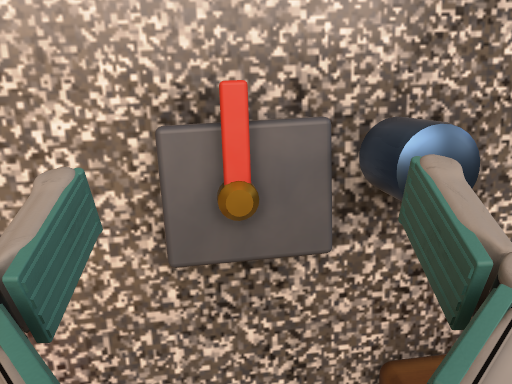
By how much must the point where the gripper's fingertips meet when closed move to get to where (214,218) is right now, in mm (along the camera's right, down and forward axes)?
(-26, 18, 164)

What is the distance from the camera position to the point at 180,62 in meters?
0.288

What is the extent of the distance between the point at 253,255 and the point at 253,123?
9.3 cm

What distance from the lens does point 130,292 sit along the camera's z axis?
0.319m

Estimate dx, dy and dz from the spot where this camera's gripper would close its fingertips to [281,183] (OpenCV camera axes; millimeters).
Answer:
(20, -6, 165)

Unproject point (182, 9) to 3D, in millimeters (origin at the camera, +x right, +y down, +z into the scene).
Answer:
(-48, -118, 281)

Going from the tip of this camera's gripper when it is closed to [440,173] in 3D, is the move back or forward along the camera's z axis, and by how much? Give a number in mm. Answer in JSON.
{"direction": "back", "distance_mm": 18}

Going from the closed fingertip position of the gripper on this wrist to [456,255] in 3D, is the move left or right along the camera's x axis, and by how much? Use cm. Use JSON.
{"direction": "right", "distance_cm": 4.9}

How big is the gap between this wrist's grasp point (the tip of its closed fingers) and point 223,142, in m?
0.147

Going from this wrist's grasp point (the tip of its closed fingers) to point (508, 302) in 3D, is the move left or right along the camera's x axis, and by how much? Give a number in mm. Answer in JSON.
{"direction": "right", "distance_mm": 52}

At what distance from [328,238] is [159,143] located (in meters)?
0.136

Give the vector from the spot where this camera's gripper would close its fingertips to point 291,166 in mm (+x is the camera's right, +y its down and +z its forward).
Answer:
(27, -18, 163)

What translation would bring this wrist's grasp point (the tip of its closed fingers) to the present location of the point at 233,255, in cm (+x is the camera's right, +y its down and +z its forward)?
(-1.4, 4.5, 17.2)

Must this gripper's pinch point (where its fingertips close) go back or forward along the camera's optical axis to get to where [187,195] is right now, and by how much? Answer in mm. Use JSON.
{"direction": "forward", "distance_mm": 158}

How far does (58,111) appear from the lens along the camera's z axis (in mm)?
285

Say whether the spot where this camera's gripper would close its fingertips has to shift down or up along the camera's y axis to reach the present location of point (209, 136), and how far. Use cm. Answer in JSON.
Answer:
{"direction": "up", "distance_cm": 3.7}

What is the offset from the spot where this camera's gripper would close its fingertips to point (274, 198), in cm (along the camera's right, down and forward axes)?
(1.5, 0.4, 16.7)

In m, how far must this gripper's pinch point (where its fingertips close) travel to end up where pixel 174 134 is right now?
0.161

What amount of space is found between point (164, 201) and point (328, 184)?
0.374 feet

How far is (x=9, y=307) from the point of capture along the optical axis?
100 millimetres
